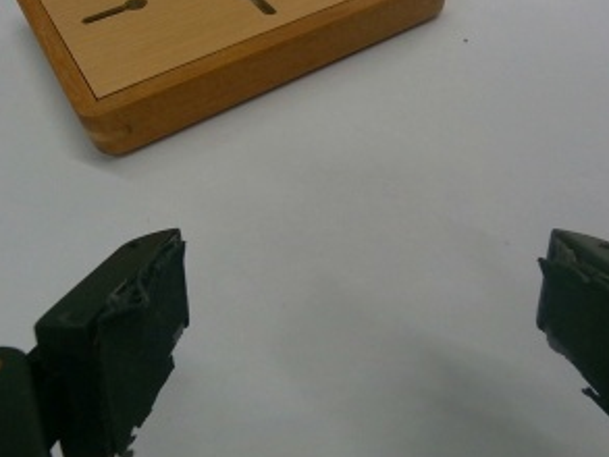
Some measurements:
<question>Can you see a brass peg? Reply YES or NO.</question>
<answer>NO</answer>
